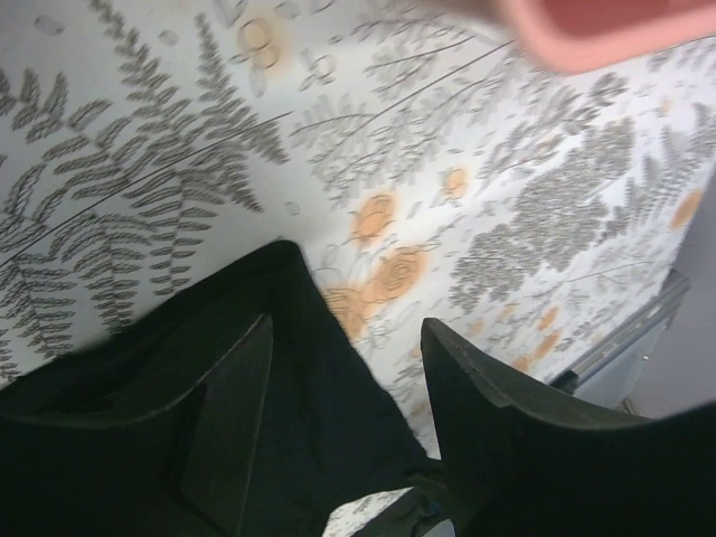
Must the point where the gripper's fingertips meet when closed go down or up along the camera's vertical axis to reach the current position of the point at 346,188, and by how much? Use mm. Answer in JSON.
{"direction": "up", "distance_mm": 50}

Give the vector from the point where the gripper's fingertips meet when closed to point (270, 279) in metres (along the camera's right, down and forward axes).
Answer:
(-0.029, -0.016, 0.019)

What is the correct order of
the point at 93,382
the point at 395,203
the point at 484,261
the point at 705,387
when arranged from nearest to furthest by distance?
1. the point at 93,382
2. the point at 395,203
3. the point at 484,261
4. the point at 705,387

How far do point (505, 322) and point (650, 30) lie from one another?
24.2cm

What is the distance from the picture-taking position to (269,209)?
0.154 meters

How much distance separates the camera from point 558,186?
0.250 metres

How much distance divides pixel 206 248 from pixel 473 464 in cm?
10.7

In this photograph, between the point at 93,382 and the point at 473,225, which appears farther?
the point at 473,225

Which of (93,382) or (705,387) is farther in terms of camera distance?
(705,387)

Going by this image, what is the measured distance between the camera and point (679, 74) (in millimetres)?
259

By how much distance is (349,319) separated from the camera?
210 mm

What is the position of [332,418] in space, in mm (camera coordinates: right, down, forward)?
(-9, 79, 237)

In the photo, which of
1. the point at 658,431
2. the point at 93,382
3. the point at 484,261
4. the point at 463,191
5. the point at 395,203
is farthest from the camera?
the point at 484,261

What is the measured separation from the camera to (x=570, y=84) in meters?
0.208

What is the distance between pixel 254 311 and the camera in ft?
0.563

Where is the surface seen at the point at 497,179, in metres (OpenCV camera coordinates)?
(0.073, -0.046, 0.216)

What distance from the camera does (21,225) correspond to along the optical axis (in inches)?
4.54

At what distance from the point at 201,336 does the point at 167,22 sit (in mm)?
101

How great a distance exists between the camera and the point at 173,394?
80 millimetres

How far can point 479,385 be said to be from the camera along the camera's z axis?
0.284 feet

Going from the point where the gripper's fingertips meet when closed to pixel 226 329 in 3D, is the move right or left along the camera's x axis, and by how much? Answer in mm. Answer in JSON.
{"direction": "left", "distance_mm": 45}

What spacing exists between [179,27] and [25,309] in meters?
0.091

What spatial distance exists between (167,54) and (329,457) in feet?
0.719

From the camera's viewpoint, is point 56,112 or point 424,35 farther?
point 424,35

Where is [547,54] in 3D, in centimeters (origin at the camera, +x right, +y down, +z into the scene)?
(3.1, -3.4, 6.8)

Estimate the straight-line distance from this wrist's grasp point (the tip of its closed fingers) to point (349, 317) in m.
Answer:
0.059
